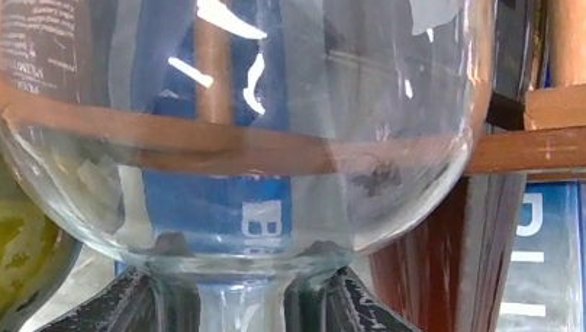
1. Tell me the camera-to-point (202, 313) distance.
0.109 metres
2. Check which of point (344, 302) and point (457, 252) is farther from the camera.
Point (457, 252)
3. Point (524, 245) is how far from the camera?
0.274 metres
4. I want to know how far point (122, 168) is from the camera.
0.094 metres
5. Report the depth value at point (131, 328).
0.095 metres
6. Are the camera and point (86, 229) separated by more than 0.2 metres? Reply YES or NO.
NO
